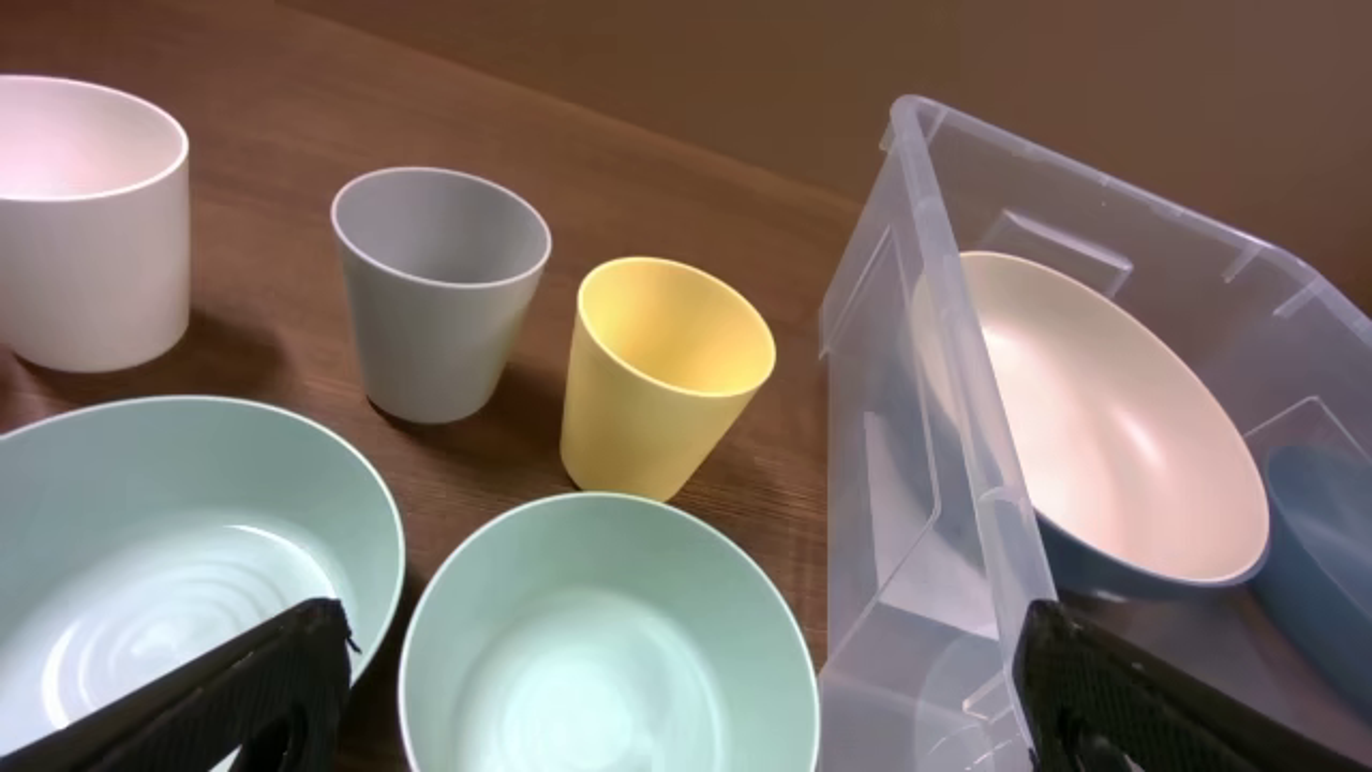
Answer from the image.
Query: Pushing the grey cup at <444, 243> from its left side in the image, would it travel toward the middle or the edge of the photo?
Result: The middle
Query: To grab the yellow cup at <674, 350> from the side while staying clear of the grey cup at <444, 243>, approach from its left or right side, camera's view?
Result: Right
